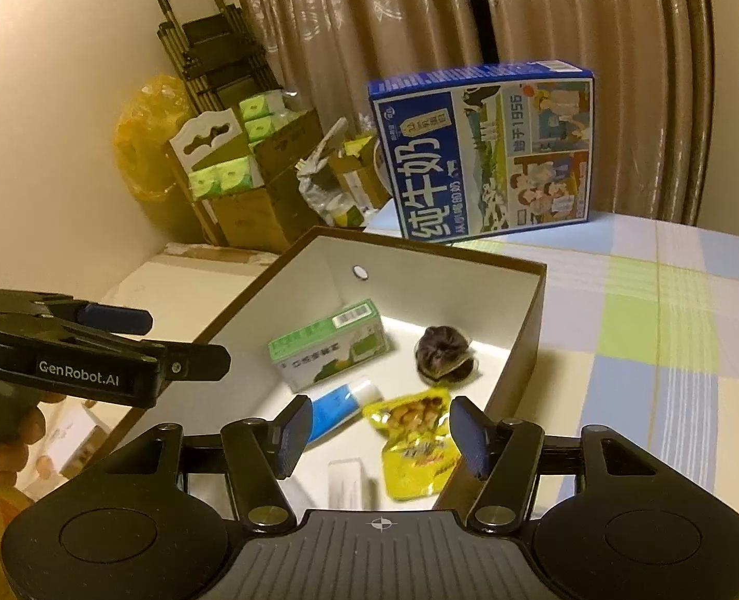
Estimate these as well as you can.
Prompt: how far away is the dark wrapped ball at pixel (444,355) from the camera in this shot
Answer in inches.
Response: 13.3 inches

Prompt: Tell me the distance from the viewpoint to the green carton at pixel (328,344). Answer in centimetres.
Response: 36.3 centimetres

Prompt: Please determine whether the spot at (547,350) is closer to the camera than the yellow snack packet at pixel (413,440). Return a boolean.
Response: false

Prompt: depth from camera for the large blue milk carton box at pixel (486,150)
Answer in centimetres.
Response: 42.3 centimetres

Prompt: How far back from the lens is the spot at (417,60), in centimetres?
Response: 126.8 centimetres

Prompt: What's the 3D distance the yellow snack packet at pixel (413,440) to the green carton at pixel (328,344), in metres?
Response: 0.122 metres

